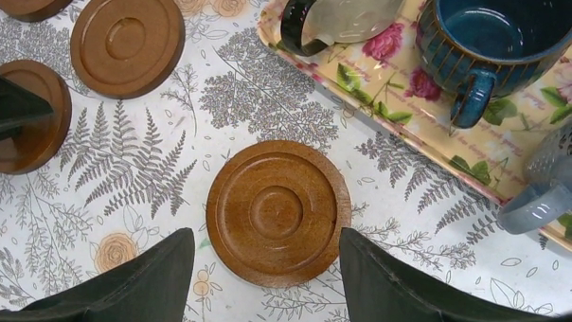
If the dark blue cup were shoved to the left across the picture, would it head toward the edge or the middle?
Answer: the middle
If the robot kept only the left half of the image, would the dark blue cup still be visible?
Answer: no
